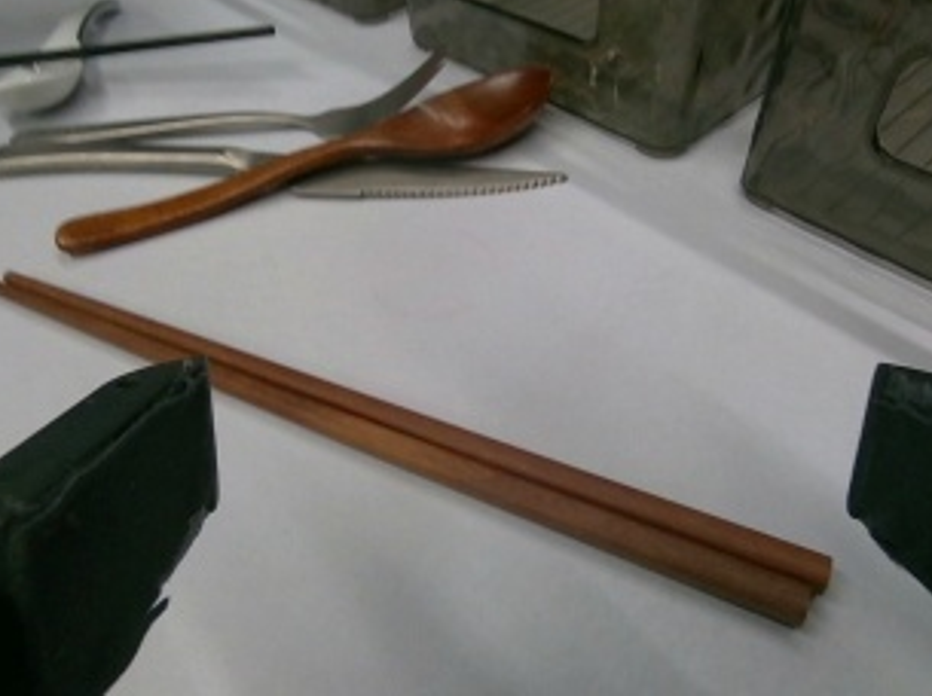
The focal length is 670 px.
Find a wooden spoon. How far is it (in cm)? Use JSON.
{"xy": [475, 117], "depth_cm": 23.7}
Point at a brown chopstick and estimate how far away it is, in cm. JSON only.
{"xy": [300, 398], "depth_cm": 17.4}
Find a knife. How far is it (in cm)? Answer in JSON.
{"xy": [389, 181], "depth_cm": 23.6}
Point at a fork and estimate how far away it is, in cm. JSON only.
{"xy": [337, 123], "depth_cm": 26.4}
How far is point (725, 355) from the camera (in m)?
0.174
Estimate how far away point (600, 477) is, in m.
0.150
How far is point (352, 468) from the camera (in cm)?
16.2
